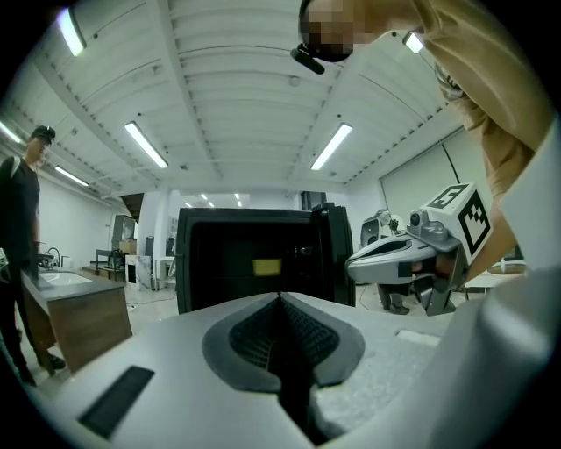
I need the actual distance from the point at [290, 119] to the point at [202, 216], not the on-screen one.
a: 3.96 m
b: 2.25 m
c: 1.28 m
b
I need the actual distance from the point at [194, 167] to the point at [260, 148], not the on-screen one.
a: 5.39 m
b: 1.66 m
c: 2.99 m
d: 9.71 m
b
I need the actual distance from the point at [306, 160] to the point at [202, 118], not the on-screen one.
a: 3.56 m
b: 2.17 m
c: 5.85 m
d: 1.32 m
b
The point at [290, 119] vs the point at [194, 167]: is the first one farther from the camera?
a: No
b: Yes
a
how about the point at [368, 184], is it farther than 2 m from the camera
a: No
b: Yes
b
